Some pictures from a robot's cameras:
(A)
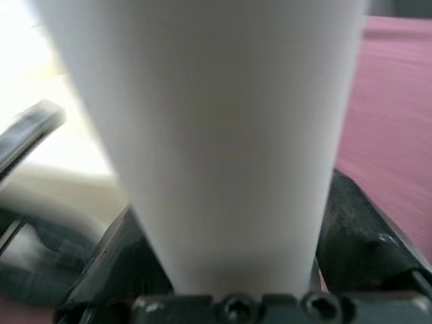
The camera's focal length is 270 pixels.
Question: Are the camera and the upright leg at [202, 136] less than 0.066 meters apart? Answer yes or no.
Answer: yes

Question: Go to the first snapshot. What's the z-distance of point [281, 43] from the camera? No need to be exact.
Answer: 0.04 meters

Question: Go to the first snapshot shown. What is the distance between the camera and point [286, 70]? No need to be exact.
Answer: 0.05 meters

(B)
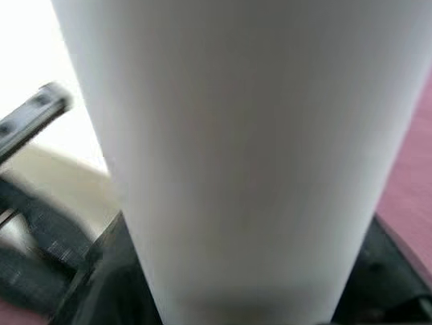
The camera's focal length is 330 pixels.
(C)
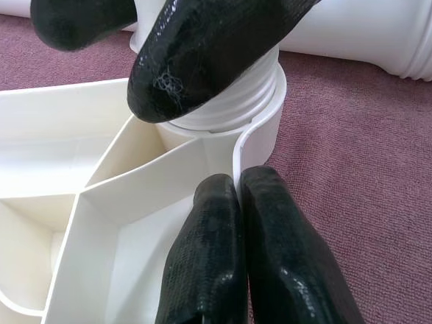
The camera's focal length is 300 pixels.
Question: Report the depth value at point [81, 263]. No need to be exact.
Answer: 0.13 meters

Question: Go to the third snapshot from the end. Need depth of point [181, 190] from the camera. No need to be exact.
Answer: 0.06 meters

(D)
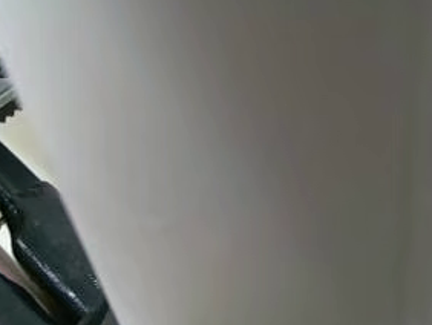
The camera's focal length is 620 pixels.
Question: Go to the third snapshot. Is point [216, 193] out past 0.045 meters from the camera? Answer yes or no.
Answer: yes

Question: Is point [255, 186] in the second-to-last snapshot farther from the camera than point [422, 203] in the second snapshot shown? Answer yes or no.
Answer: no

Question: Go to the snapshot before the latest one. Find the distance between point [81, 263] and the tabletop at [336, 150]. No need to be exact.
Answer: 0.13 meters

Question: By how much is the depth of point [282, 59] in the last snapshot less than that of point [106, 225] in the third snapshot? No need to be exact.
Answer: 0.10 meters

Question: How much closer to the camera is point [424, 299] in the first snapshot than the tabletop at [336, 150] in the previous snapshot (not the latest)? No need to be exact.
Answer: 0.10 meters

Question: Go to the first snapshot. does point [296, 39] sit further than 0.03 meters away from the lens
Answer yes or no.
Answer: yes

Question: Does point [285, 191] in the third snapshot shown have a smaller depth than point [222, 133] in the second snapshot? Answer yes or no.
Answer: no

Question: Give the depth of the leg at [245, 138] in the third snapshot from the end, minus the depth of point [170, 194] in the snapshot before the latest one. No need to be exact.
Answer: -0.10 meters

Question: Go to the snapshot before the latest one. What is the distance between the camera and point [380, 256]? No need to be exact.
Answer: 0.13 meters

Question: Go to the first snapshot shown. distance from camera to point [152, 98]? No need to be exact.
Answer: 0.05 meters

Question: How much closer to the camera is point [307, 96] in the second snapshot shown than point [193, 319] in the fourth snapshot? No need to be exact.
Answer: 0.02 meters

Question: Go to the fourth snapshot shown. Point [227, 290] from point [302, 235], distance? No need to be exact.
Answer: 0.01 meters

